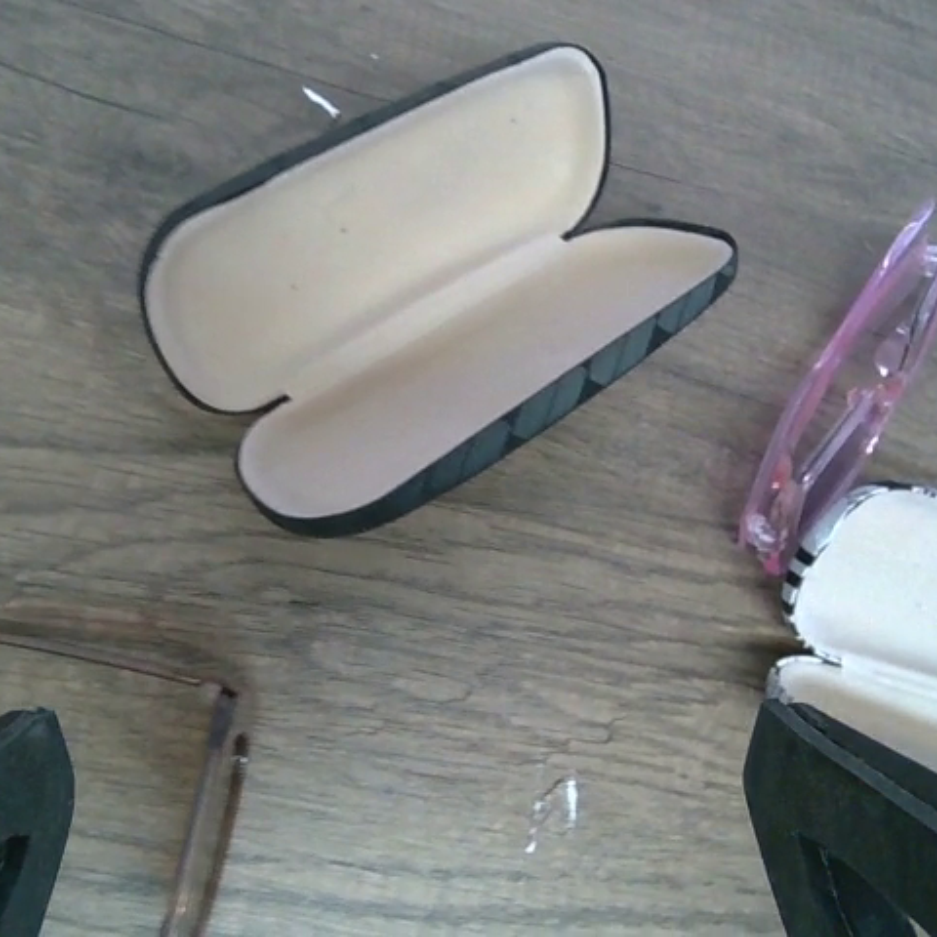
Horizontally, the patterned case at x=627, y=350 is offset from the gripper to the right.
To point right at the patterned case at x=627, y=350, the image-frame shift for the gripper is up.
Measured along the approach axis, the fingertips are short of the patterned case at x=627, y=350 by 5 in.
